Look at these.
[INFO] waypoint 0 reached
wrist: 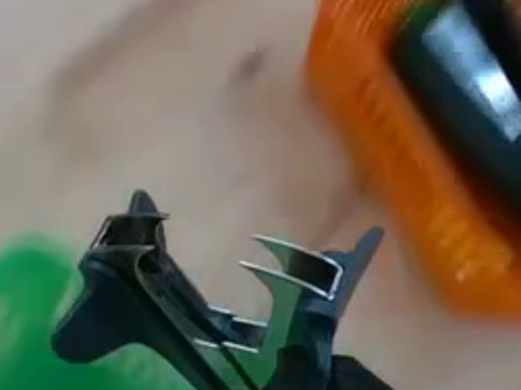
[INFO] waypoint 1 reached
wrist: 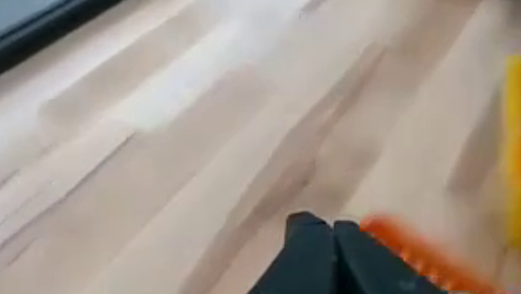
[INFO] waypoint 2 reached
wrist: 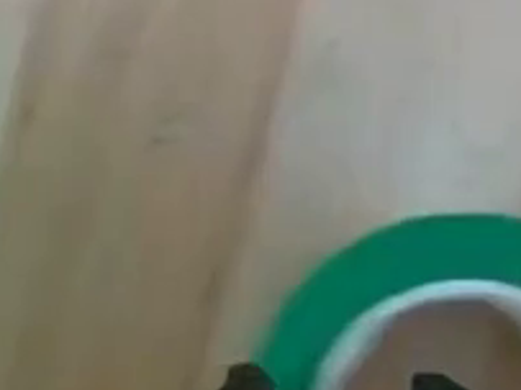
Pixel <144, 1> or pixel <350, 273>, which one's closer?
pixel <350, 273>
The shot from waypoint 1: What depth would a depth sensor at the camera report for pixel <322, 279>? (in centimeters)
approx. 8.0 cm
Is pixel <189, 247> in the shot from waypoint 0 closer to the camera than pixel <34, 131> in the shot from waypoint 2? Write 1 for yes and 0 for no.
0
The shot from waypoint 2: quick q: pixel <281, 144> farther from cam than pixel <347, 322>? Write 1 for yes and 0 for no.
1
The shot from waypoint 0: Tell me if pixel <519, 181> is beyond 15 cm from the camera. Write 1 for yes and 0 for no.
1
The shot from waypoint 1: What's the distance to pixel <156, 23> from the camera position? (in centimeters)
approx. 49.7 cm
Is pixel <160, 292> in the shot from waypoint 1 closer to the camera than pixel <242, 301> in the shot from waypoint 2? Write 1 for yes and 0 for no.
0
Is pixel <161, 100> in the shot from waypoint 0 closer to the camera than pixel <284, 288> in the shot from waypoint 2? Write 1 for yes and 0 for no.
0
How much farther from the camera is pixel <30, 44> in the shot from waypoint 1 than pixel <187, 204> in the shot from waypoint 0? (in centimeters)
18.7 cm
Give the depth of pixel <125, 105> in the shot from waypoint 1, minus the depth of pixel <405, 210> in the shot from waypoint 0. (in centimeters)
12.9 cm
